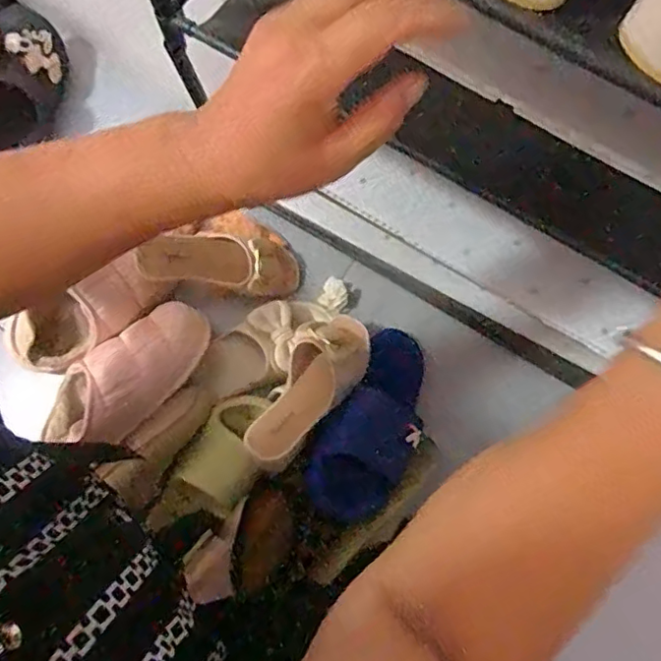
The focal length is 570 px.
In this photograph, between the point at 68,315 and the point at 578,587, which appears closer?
the point at 578,587

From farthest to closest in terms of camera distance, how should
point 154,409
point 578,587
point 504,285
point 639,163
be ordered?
1. point 154,409
2. point 504,285
3. point 639,163
4. point 578,587

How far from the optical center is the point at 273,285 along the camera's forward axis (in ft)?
2.645

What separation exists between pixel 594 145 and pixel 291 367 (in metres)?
0.424

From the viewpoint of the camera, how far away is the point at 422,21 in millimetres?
235

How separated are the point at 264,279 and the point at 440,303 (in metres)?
0.245

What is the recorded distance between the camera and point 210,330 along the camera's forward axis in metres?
0.780

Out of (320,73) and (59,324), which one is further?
(59,324)

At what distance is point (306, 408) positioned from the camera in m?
0.685

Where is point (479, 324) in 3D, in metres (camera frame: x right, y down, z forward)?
(0.201, -0.009, 0.773)

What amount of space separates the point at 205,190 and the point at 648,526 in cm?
24.6

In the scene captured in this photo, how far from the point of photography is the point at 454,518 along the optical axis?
0.953 ft

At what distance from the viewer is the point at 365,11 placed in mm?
229

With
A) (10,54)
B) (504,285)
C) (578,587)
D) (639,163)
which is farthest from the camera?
(10,54)

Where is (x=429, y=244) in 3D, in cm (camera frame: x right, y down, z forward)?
(10.7, -9.3, 61.9)

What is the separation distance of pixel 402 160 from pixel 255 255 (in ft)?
0.769

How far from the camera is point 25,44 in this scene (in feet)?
2.737

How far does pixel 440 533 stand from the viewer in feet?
0.966

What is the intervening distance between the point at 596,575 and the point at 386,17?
255 mm

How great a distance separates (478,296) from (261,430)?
0.334m

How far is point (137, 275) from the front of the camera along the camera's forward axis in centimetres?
77.9

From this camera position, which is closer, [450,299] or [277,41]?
[277,41]

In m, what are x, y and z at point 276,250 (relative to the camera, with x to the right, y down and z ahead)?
(-0.074, -0.110, 0.788)
